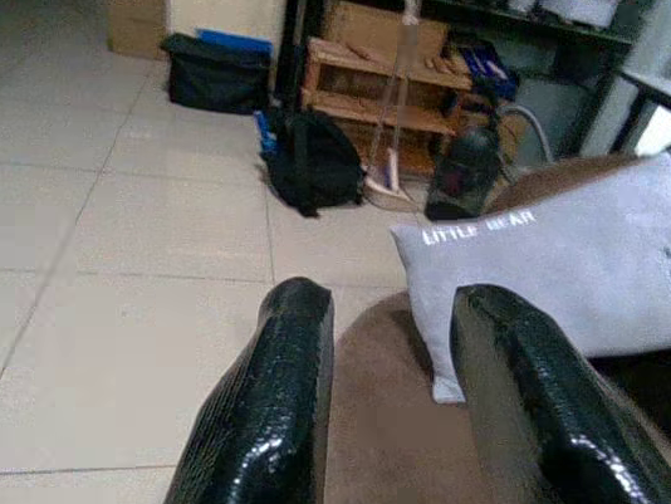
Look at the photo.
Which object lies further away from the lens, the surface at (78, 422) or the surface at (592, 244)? As for the surface at (78, 422) and the surface at (592, 244), the farther away is the surface at (78, 422).
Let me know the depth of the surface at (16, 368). Measured from the camera, the surface at (16, 368) is 103.9 centimetres away.
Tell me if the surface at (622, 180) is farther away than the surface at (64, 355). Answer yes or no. No.
